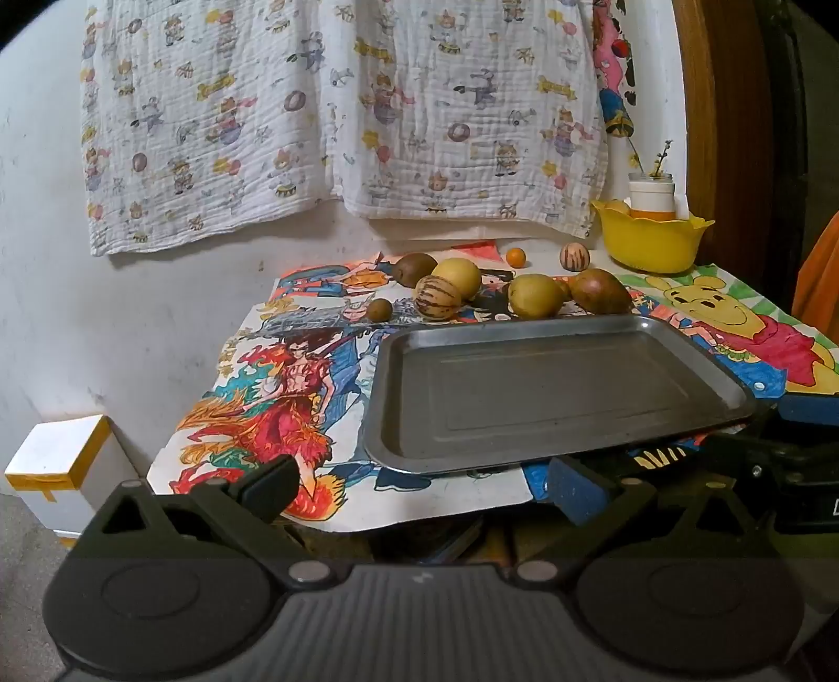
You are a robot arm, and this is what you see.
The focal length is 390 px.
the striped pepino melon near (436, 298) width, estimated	5.4 centimetres
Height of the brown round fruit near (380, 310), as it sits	2.6 centimetres
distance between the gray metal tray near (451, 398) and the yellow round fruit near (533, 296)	16.3 centimetres
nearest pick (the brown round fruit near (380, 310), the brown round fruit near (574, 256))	the brown round fruit near (380, 310)
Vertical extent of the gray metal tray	1.6 centimetres
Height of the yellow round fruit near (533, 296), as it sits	4.8 centimetres
